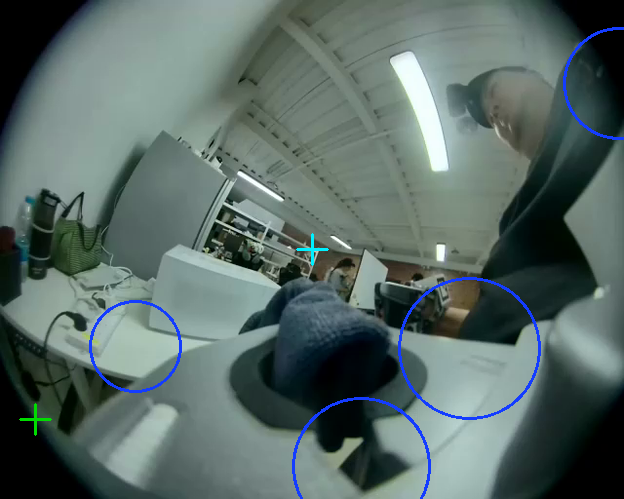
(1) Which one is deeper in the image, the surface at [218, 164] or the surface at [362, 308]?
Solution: The surface at [362, 308].
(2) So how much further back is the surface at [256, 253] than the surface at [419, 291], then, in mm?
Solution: 1831 mm.
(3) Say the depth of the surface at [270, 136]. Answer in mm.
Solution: 1859 mm.
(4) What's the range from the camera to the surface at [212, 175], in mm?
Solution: 683 mm.
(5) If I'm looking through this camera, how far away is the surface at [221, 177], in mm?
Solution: 729 mm.
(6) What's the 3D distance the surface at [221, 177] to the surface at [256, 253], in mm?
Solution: 1440 mm.
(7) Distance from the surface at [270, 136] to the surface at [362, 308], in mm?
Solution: 2944 mm.
